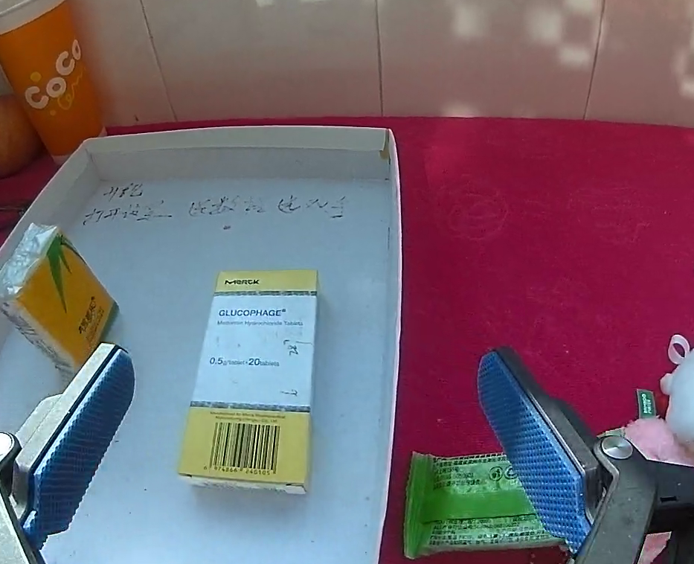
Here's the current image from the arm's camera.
1. How far is the point at <423, 309> from where the picture was taken? Round it.
roughly 26 centimeters
2. Please tell me the depth of the point at <506, 70> as seen from the camera. Round it.
roughly 35 centimeters
3. Say how far the point at <477, 131> is from the point at <552, 184>. Round it.
roughly 9 centimeters
4. the camera and the point at <67, 140> less than 70 centimeters apart? Write 1 for yes and 0 for no.
1
5. Depth of the point at <477, 131> from the viewer? Round it.
roughly 37 centimeters
6. Please report the distance between the lens and the point at <439, 78>. Round it.
roughly 36 centimeters
